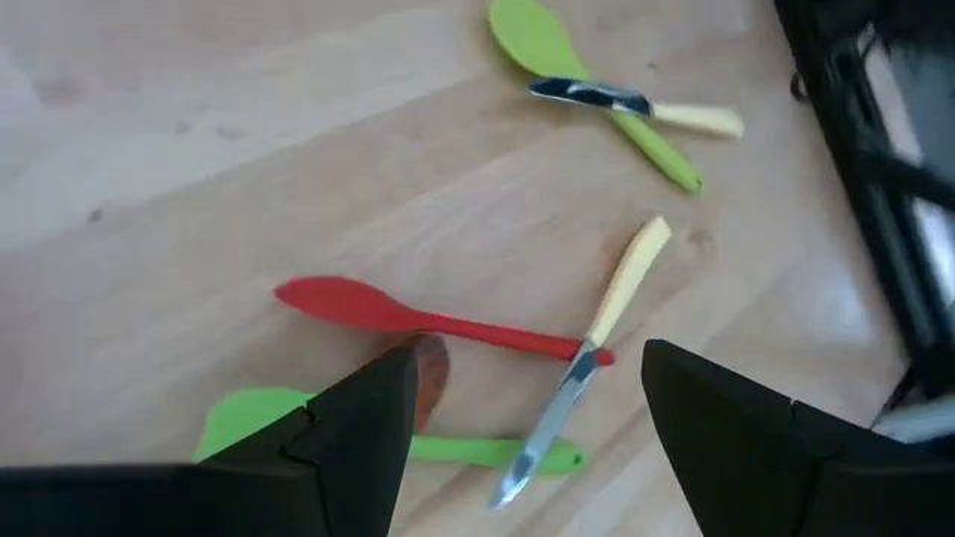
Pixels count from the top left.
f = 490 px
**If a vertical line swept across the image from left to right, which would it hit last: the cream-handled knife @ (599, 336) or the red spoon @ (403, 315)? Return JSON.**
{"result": "the cream-handled knife"}

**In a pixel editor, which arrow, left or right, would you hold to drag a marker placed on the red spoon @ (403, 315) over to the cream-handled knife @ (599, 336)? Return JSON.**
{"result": "right"}

